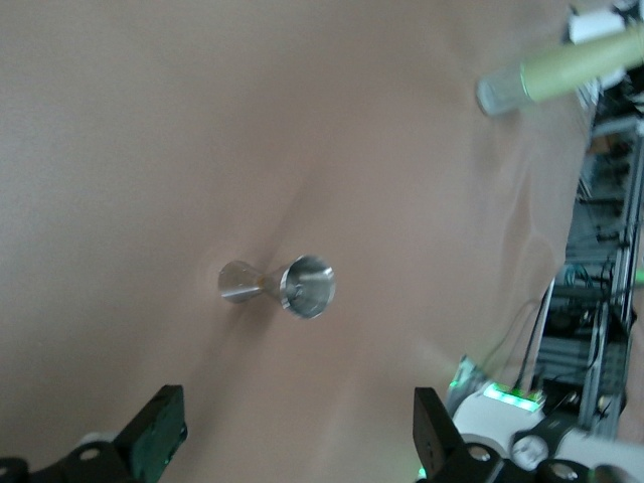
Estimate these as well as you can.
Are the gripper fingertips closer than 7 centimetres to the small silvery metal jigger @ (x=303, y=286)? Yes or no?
no
